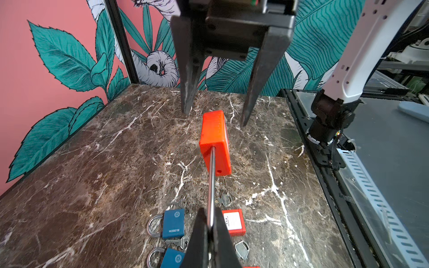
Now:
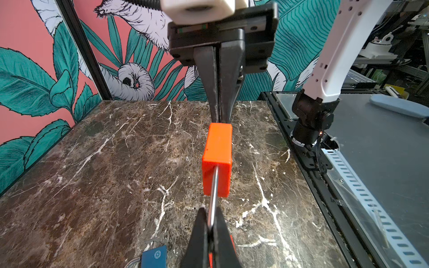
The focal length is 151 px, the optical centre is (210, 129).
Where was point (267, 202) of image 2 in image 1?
[277, 188]
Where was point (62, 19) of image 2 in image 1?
[104, 7]
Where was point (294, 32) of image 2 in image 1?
[322, 29]
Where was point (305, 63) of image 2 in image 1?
[331, 62]
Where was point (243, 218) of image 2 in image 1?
[253, 199]
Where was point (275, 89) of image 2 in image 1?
[295, 87]
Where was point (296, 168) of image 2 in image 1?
[308, 163]
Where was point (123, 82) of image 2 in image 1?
[150, 68]
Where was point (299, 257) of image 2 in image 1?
[301, 237]
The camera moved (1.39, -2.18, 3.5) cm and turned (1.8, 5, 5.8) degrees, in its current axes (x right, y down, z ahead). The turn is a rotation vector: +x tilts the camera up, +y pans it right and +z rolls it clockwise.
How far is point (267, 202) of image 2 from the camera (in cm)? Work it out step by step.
In image 1: (277, 188)
Lens distortion: small, but non-square pixels can throw off triangulation
Depth ~ 32.8 cm
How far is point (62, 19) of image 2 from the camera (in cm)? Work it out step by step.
In image 1: (104, 7)
Lens distortion: small, but non-square pixels can throw off triangulation
Depth ~ 51.8 cm
